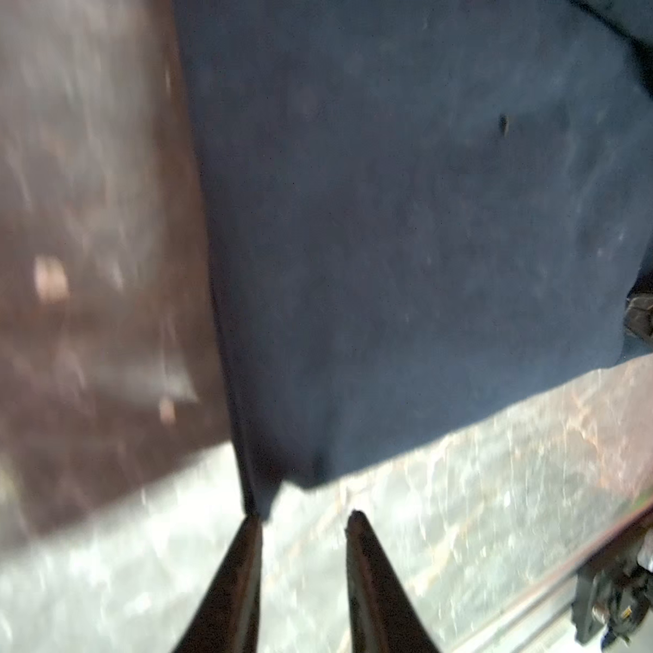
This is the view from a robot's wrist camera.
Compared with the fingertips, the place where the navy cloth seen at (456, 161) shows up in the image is higher.
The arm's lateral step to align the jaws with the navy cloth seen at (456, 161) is 46 millimetres to the right.
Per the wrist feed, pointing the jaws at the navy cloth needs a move up.
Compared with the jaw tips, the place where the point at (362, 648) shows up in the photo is lower.
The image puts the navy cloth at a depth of 108 millimetres.
